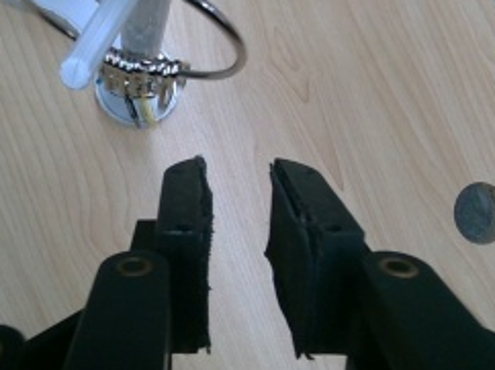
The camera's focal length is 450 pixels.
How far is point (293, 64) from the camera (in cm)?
33.2
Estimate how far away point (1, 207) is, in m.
0.295
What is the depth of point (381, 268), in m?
0.069
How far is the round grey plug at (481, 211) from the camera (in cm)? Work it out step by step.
True size: about 4.9 cm
Edges: (481, 182), (481, 244)
Size in pixels = 244 - 182 = 62 px
Depth = focal length * true size / size in pixels = 450 * 4.9 / 62 = 35.6 cm
